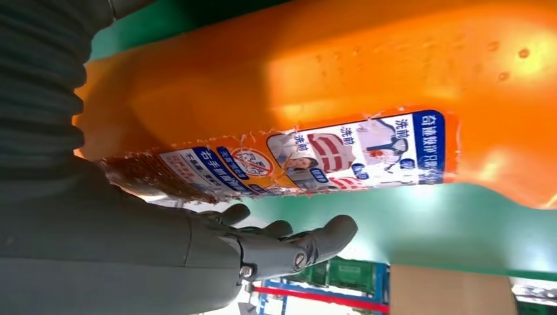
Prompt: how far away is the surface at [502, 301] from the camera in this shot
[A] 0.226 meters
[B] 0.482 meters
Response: B

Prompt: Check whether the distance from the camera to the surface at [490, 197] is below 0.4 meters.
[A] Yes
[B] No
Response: A

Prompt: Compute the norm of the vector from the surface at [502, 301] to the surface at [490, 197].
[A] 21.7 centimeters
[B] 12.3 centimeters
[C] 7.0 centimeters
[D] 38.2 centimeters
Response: D

